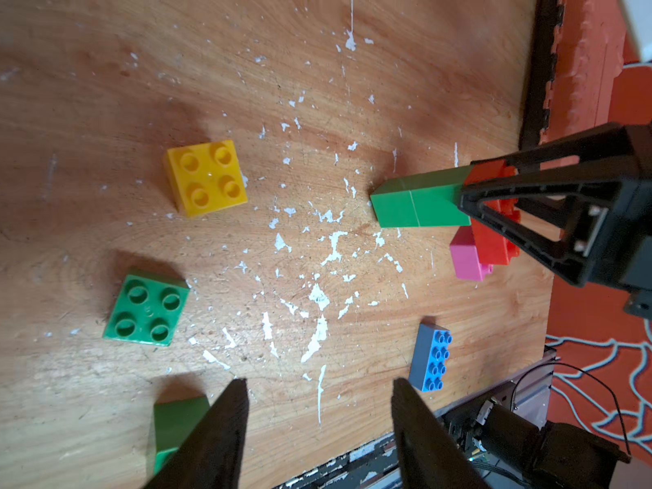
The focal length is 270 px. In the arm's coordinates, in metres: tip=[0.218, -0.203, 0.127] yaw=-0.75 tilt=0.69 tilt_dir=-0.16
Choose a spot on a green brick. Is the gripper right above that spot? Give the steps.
Green brick: at (151, 298)
Spot straight below the gripper: (226, 301)
Gap right in the image ≈ -0.043 m
Gap up in the image ≈ 0.016 m
Image right, in the arm's axes = (cos(yaw), sin(yaw)) = (cos(-0.75), sin(-0.75)) = (0.732, -0.682)
Image up, in the arm's axes = (-sin(yaw), cos(yaw)) = (0.682, 0.732)
Move = gap right × image right + gap up × image up = -0.043 × (0.732, -0.682) + 0.016 × (0.682, 0.732) = (-0.021, 0.041) m
New position = tip + move = (0.218, -0.203) + (-0.021, 0.041) = (0.197, -0.162) m
Length of the move = √((-0.021)² + 0.041²) = 0.046 m
Lined up (within 0.02 m)? 0.046 ≥ 0.02, so no
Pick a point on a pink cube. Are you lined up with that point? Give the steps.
Pink cube: at (469, 270)
Spot straight below the gripper: (226, 301)
Gap right in the image ≈ 0.170 m
Gap up in the image ≈ 0.012 m
Image right, in the arm's axes = (cos(yaw), sin(yaw)) = (cos(-0.75), sin(-0.75)) = (0.732, -0.682)
Image up, in the arm's axes = (-sin(yaw), cos(yaw)) = (0.682, 0.732)
Move = gap right × image right + gap up × image up = 0.170 × (0.732, -0.682) + 0.012 × (0.682, 0.732) = (0.133, -0.107) m
New position = tip + move = (0.218, -0.203) + (0.133, -0.107) = (0.351, -0.310) m
Length of the move = √(0.133² + (-0.107)²) = 0.171 m
Lined up (within 0.02 m)? 0.171 ≥ 0.02, so no
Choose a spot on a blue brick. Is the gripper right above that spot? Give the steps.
Blue brick: at (434, 338)
Spot straight below the gripper: (226, 301)
Gap right in the image ≈ 0.208 m
Gap up in the image ≈ -0.072 m
Image right, in the arm's axes = (cos(yaw), sin(yaw)) = (cos(-0.75), sin(-0.75)) = (0.732, -0.682)
Image up, in the arm's axes = (-sin(yaw), cos(yaw)) = (0.682, 0.732)
Move = gap right × image right + gap up × image up = 0.208 × (0.732, -0.682) + (-0.072) × (0.682, 0.732) = (0.103, -0.195) m
New position = tip + move = (0.218, -0.203) + (0.103, -0.195) = (0.321, -0.398) m
Length of the move = √(0.103² + (-0.195)²) = 0.221 m
Lined up (within 0.02 m)? 0.221 ≥ 0.02, so no
